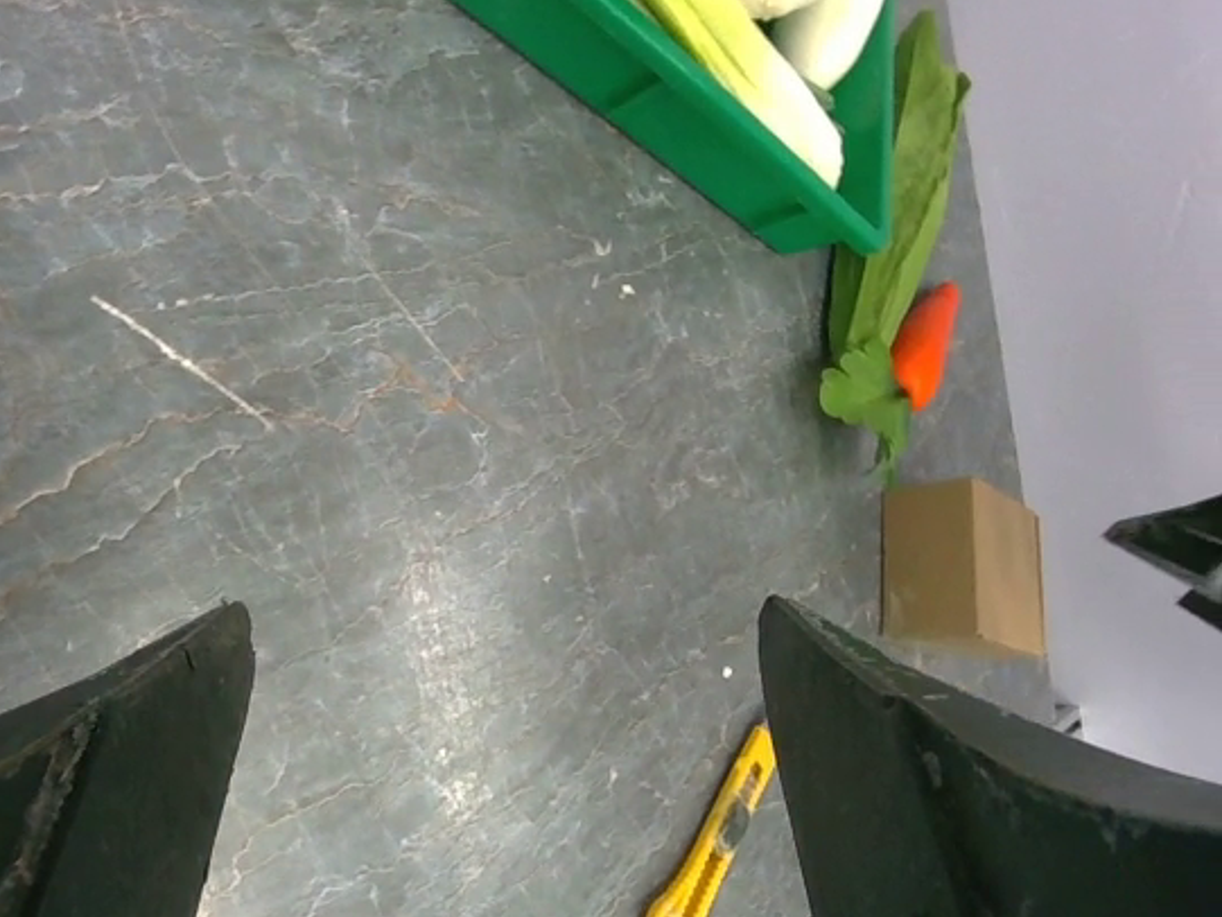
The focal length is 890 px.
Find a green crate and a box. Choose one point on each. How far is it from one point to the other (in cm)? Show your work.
Green crate: pixel (554, 10), depth ~ 37.2 cm
Box: pixel (961, 540), depth ~ 55.4 cm
Offset in the image plane ~ 35.1 cm
Depth offset = 55.4 - 37.2 = 18.2 cm
Straight-line distance = sqrt(offset in the image plane**2 + depth offset**2) = sqrt(35.1**2 + 18.2**2) = 39.5 cm
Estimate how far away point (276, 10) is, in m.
0.33
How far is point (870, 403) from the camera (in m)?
0.53
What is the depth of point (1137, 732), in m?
0.77
